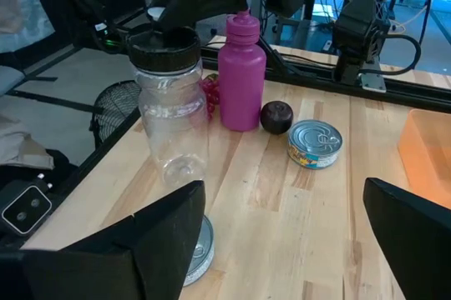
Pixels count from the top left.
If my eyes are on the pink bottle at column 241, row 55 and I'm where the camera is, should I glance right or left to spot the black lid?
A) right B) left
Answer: B
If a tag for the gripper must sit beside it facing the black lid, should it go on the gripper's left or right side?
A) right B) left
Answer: B
